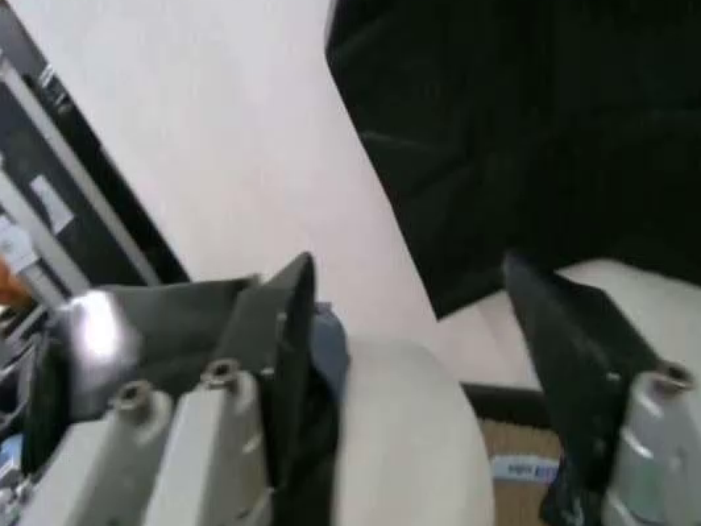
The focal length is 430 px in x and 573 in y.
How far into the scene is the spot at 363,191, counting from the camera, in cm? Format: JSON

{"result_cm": 51.5}

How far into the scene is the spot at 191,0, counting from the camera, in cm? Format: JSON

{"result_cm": 48.9}

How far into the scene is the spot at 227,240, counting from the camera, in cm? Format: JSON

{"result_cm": 74.4}

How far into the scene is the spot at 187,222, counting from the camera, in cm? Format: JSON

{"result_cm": 78.3}

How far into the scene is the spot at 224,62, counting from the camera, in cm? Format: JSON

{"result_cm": 51.4}

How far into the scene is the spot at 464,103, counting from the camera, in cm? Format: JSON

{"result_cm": 35.4}

